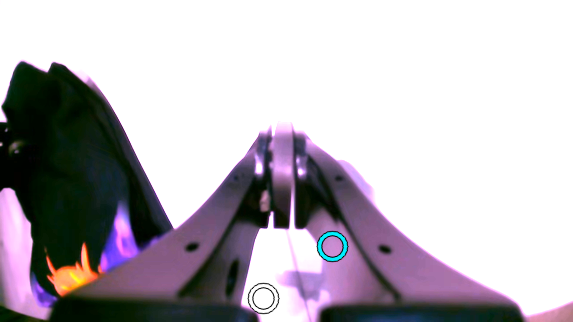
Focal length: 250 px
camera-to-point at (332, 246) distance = 7.8 centimeters
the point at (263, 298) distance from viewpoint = 21.9 centimeters
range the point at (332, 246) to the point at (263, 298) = 17.4 centimeters
